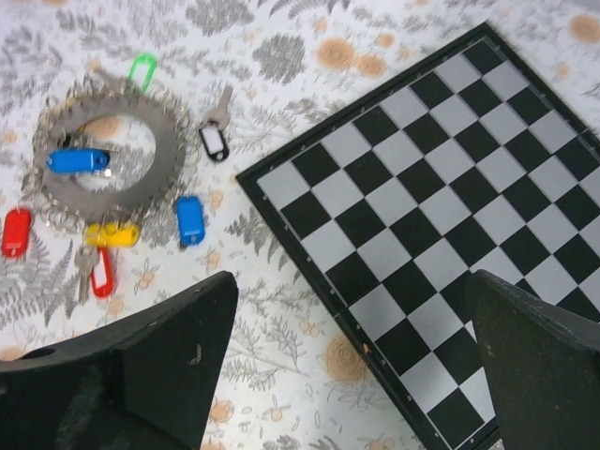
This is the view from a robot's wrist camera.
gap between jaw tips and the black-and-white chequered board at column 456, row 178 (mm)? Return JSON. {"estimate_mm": 264}
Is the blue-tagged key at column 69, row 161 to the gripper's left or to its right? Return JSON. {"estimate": "left"}
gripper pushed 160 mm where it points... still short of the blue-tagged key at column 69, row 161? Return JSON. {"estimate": true}
